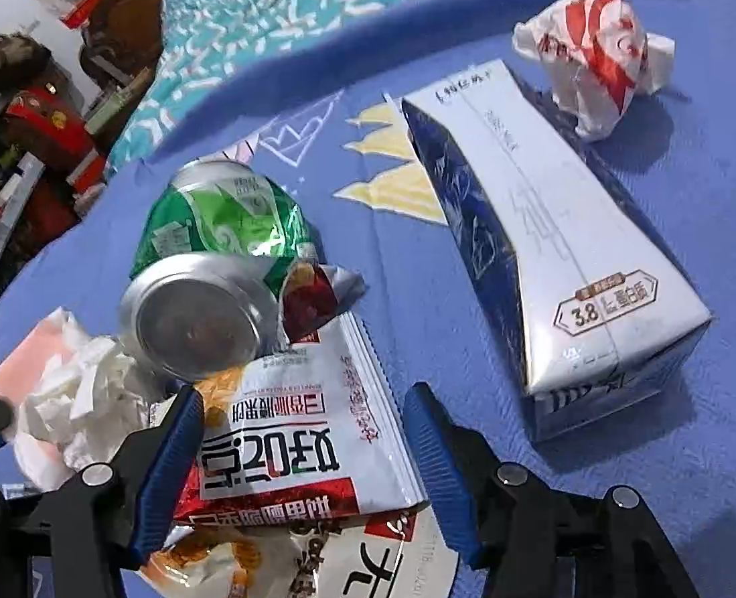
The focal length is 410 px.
10 cm — is the spot at pixel (x=198, y=199) closer than that to the camera? Nope
Check if the spot at pixel (x=226, y=136) is closer to camera than the spot at pixel (x=304, y=398). Nope
The spot at pixel (x=163, y=317) vs the spot at pixel (x=145, y=12): is the first one farther from the camera? Nope
the depth at the spot at pixel (x=314, y=449)? 11.0 cm
How far away from the viewer does the spot at pixel (x=284, y=408) sit? 11.7 cm
